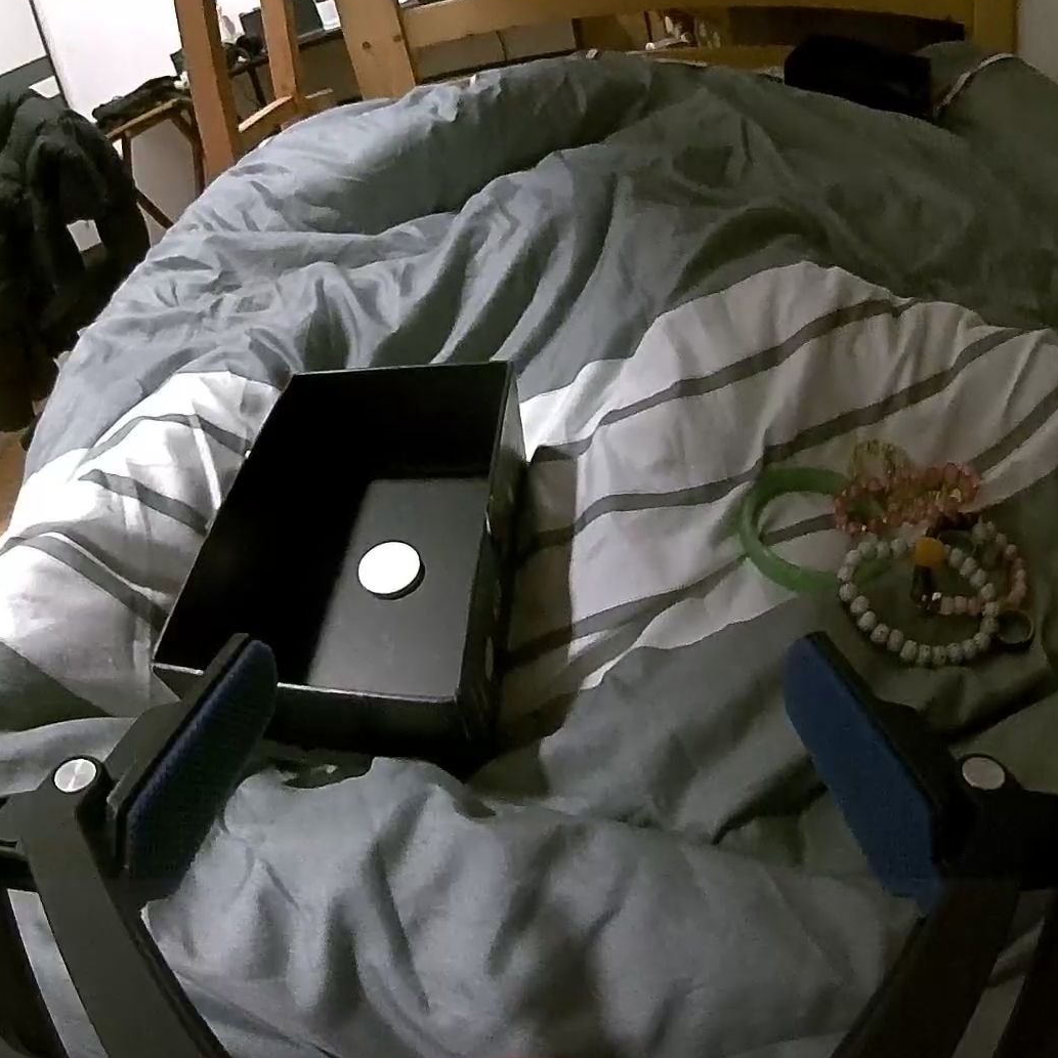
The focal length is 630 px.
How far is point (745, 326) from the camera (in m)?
0.311
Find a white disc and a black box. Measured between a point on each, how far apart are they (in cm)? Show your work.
White disc: at (387, 567), depth ≈ 29.2 cm
Black box: at (416, 457), depth ≈ 33.7 cm
Gap in the image plane ≈ 5.4 cm
Depth gap = 33.7 - 29.2 = 4.5 cm
Straight-line distance = √(gap in the image plane² + depth gap²) = √(5.4² + 4.5²) = 7.0 cm
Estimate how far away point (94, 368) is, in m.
0.378
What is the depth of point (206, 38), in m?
0.552
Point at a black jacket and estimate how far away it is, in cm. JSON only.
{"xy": [35, 170], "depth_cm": 82.1}
